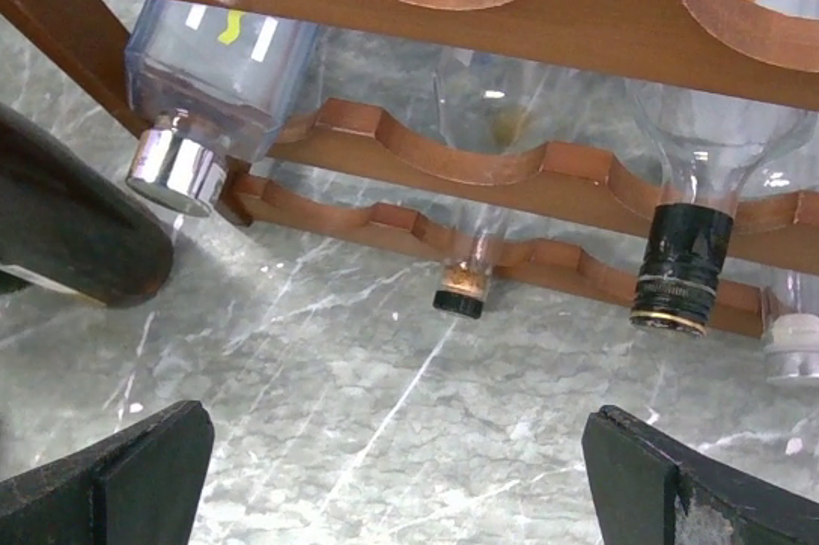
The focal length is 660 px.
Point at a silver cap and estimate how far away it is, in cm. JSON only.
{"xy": [176, 175], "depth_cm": 24.4}
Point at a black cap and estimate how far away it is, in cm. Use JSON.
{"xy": [450, 303], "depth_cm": 36.6}
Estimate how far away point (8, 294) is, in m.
0.45
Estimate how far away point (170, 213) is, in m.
0.45
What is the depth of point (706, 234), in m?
0.24
